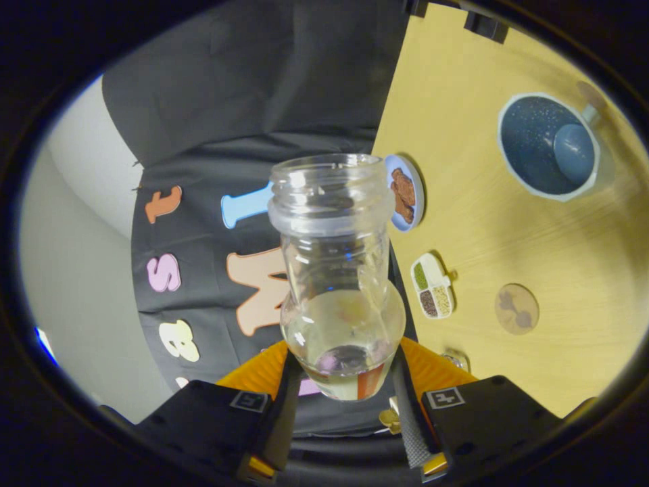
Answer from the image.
Between the point at 483,217 and the point at 297,252, which is at greater depth?

point at 483,217

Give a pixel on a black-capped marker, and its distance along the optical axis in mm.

not in the image

Locate the counter with one point.

520,229

